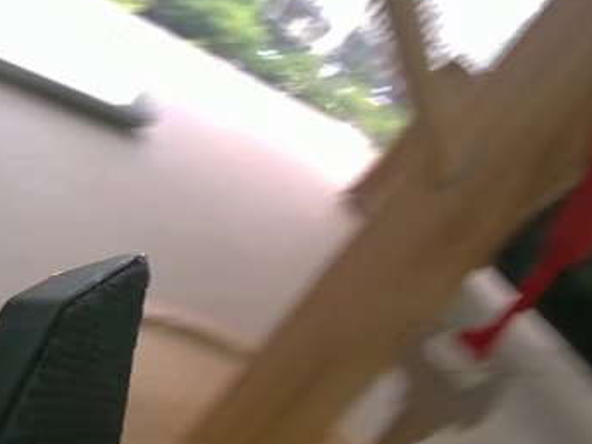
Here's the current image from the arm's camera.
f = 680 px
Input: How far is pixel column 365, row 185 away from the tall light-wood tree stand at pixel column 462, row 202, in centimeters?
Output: ~42 cm
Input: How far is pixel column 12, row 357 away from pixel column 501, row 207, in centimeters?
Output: ~12 cm
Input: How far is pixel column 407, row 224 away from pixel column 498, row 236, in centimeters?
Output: ~2 cm
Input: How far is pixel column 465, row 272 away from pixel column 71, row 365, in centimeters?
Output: ~11 cm
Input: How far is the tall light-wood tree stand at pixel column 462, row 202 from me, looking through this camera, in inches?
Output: Somewhere near 6 in.
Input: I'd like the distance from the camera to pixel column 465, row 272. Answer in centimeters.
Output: 16 cm, roughly.
